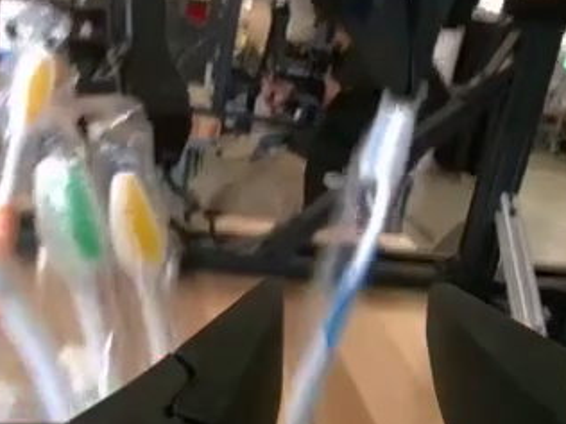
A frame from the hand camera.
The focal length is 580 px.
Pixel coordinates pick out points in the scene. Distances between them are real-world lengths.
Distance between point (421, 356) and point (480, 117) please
24 centimeters.
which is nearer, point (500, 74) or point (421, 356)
Point (421, 356).
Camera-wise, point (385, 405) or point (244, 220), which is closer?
Point (385, 405).
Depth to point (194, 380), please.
7 centimeters.
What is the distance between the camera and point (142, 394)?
7 centimeters.
